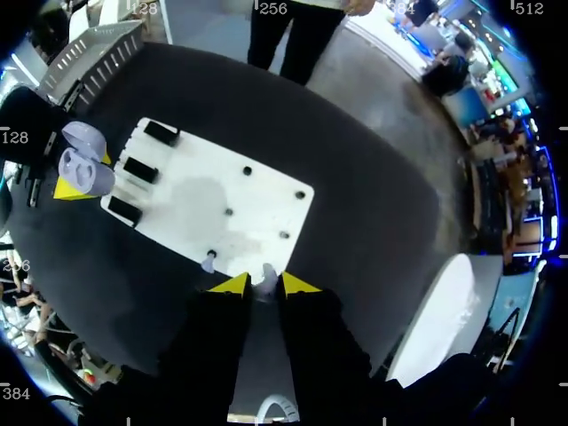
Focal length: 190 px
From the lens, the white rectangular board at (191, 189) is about 232 millimeters away.
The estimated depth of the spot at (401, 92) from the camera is 1308 millimeters.
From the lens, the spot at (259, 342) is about 236 millimeters away.
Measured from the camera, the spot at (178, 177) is 230 millimeters away.
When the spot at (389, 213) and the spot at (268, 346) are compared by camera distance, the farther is the spot at (389, 213).
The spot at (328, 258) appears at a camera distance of 267 millimeters.
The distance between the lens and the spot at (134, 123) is 222 millimeters.
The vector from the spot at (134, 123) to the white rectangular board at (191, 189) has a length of 164 millimeters.
